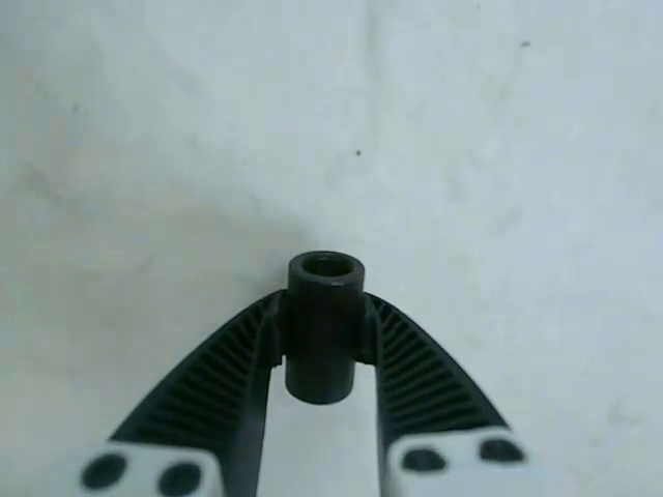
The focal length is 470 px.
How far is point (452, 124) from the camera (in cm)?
15.2
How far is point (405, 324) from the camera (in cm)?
11.6
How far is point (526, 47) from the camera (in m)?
0.146
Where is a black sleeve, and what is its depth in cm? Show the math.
Location: (323, 325)
Edge pixels: (318, 404), (326, 251)
Apparent size = sqrt((326 - 318)^2 + (404 - 251)^2) = 153 px
True size ≈ 4.3 cm
Depth = focal length * true size / apparent size = 470 * 4.3 / 153 = 13.2 cm
